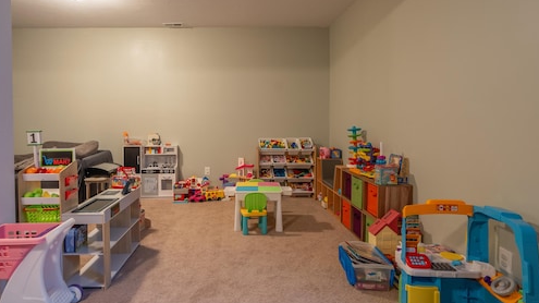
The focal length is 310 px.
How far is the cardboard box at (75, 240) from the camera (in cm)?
223.8
